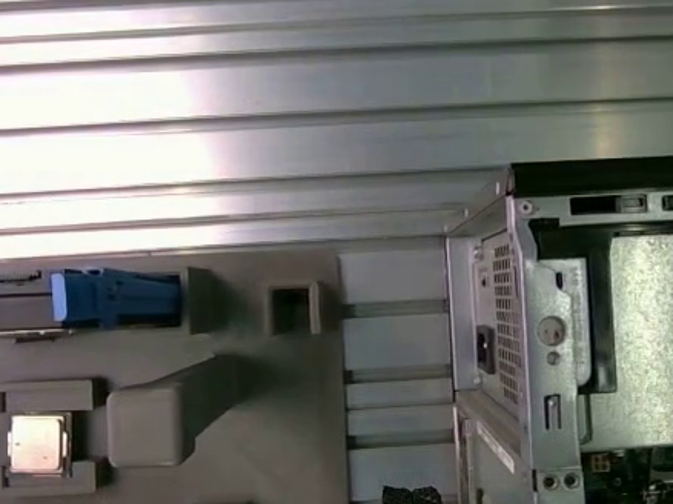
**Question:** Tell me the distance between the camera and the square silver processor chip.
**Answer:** 34.5 cm

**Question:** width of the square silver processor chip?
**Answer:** 3.3 cm

